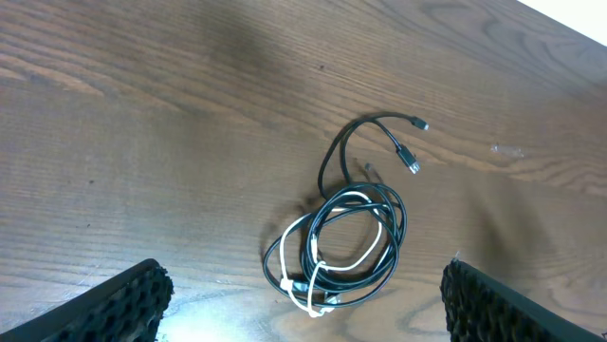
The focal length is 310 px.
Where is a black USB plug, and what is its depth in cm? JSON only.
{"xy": [408, 158], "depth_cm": 42.9}
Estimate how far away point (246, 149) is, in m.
0.350
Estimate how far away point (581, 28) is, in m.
0.649
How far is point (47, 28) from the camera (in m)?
0.292
